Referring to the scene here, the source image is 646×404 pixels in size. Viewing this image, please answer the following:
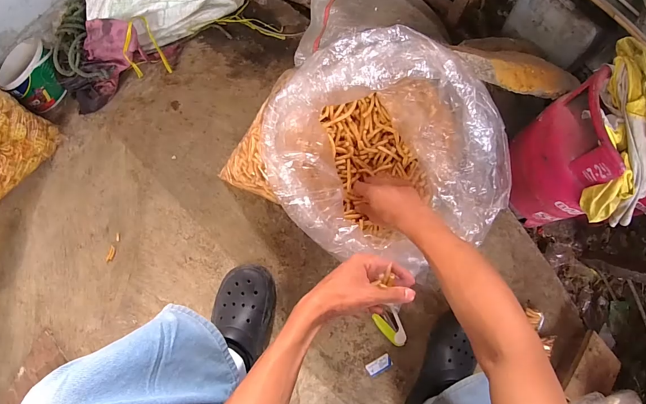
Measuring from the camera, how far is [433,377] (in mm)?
596

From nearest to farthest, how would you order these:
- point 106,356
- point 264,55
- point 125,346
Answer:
1. point 106,356
2. point 125,346
3. point 264,55

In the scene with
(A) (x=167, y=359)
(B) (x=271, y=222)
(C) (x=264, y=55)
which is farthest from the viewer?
(C) (x=264, y=55)

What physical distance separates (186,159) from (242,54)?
1.071 ft

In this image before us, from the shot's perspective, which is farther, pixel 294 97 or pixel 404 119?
pixel 404 119

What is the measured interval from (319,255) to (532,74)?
57.9cm

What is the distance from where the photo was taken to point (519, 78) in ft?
1.814

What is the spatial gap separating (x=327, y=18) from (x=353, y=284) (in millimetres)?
599

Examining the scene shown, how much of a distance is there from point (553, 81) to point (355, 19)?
44.1 centimetres

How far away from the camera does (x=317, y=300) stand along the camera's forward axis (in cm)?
39.9

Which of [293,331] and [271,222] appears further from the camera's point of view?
[271,222]

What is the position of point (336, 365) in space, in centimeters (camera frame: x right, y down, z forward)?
(3.4, 33.4, 65.4)

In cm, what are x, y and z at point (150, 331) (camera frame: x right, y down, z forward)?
(-22.6, 16.8, 39.0)

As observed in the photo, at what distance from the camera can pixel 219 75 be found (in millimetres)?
823

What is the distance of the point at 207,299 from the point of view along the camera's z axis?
2.225ft

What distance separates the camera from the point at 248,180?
664mm

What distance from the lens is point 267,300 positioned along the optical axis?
622 mm

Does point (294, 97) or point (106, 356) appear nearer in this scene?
point (106, 356)

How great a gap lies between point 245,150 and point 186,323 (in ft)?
1.112

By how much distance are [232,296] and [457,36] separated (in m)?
0.947

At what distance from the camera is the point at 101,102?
0.777m

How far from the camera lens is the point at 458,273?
0.364 meters

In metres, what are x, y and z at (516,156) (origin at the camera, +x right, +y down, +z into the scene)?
(0.430, -0.110, 0.678)
